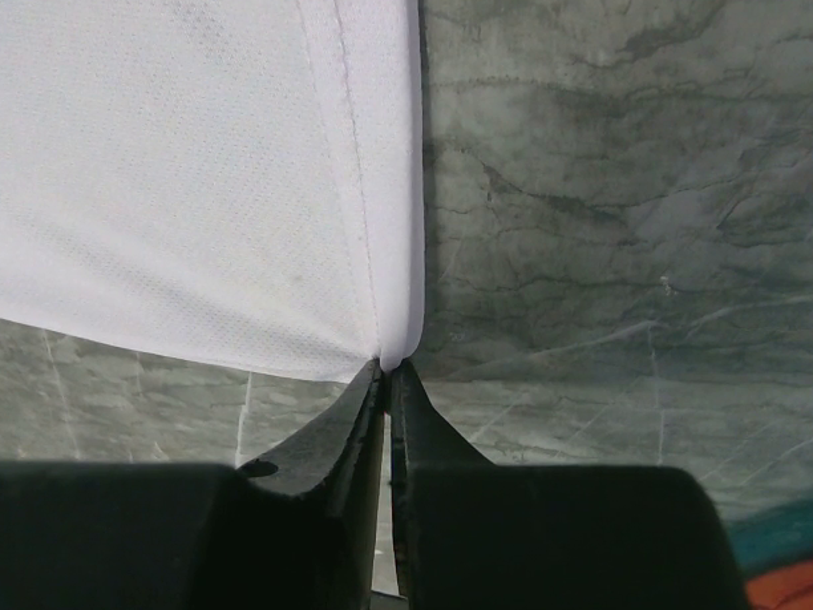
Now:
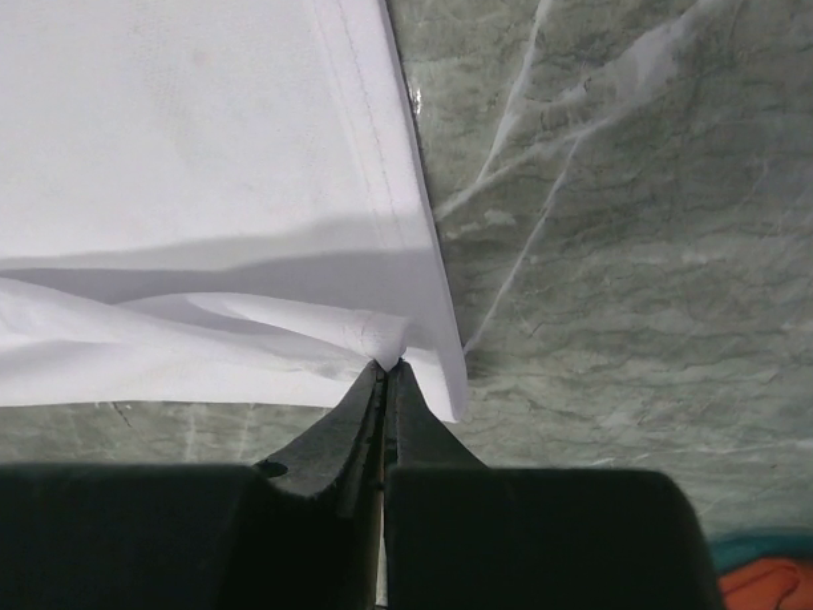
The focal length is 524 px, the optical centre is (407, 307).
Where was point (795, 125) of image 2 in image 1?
out of view
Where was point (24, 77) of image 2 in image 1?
out of view
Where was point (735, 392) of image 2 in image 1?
out of view
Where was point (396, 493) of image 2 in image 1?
on the gripper
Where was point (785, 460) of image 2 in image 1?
out of view
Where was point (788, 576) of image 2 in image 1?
out of view
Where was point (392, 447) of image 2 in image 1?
on the gripper
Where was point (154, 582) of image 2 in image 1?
on the gripper
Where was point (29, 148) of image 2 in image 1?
out of view
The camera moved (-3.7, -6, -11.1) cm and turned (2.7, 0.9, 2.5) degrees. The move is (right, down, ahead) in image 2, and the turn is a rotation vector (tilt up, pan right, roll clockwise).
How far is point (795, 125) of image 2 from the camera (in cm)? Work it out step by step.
In image 1: out of view, so can't triangulate
Depth by eye ~ 12.3 cm
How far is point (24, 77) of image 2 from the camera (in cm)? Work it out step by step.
In image 1: out of view, so can't triangulate
Depth by eye ~ 15.3 cm
